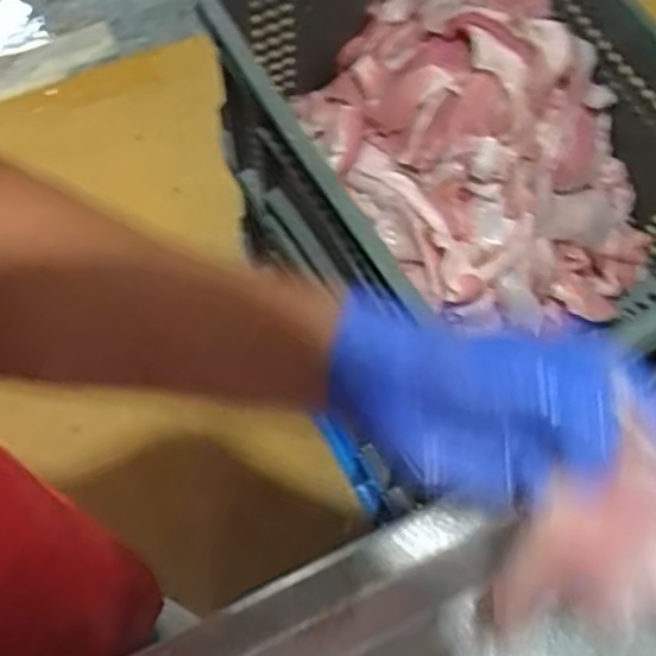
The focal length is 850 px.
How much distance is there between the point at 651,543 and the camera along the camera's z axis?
0.29 metres

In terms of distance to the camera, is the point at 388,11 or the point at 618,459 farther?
the point at 388,11

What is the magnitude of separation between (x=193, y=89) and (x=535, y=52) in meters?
0.94

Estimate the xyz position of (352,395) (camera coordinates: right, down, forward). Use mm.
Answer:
(10, 28, 348)

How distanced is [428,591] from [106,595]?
0.45 m

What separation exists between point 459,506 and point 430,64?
527 millimetres

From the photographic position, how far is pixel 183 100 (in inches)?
63.65

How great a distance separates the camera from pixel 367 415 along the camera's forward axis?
0.35m

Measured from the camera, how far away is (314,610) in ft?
1.47

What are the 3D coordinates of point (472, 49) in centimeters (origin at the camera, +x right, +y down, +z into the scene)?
(14.4, -27.7, 83.6)

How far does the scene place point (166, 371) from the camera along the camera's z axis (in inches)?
14.18

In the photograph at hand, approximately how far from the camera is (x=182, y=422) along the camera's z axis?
4.400ft

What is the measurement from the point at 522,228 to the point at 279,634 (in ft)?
1.78

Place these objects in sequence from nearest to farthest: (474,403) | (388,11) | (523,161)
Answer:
(474,403)
(523,161)
(388,11)

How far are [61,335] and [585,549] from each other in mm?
223

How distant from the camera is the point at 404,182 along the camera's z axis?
2.802 ft

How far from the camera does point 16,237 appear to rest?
0.35 metres

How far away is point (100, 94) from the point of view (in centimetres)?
168.2

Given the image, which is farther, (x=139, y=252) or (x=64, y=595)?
(x=64, y=595)

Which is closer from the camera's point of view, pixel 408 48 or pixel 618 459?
pixel 618 459

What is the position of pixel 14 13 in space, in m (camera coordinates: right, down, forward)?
(-0.617, -0.621, 1.700)

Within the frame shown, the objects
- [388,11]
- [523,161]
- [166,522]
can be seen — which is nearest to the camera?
[523,161]

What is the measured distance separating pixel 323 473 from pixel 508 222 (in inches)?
23.55
